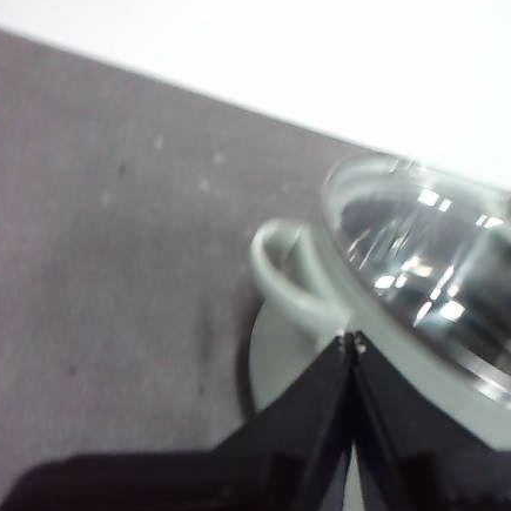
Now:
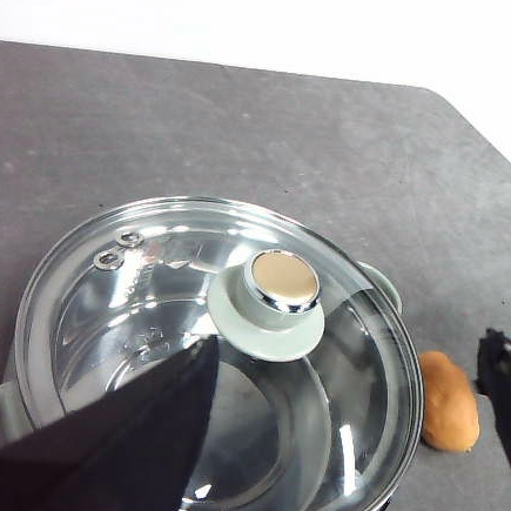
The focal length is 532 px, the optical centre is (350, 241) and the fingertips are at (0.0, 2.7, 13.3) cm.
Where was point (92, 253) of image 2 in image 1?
[378, 170]
